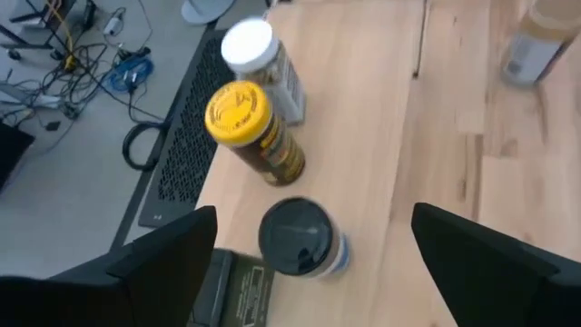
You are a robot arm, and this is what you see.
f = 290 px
point-to-point distance the spot at pixel <67, 220>–the dark-lidded jar at <295, 237>: 1.831 metres.
deeper of the dark-lidded jar at <295, 237> and the spot at pixel <181, 222>: The dark-lidded jar at <295, 237>.
deeper object, the spot at pixel <542, 259> vs the spot at pixel <109, 161>: The spot at pixel <109, 161>.
depth reading for the spot at pixel <67, 220>: 1.535 metres.
depth of the spot at pixel <450, 108>: 0.425 metres.
the spot at pixel <450, 108> / the spot at pixel <161, 124> distance: 1.506 metres.
the spot at pixel <96, 242> depth (from camera): 1.420 metres.
